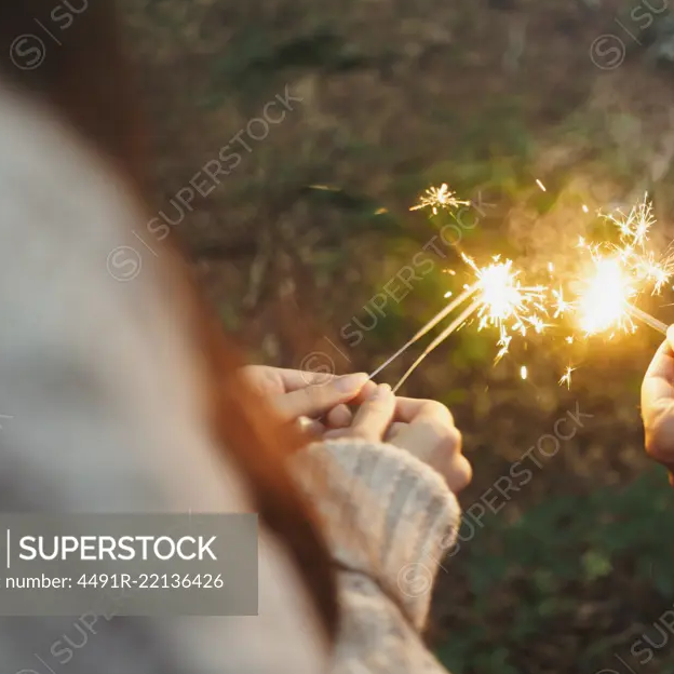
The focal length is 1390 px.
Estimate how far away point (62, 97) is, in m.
0.529
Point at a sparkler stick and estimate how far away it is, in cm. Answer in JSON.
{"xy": [426, 328], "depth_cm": 80.4}
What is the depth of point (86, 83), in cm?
53.2
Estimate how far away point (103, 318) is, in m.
0.522
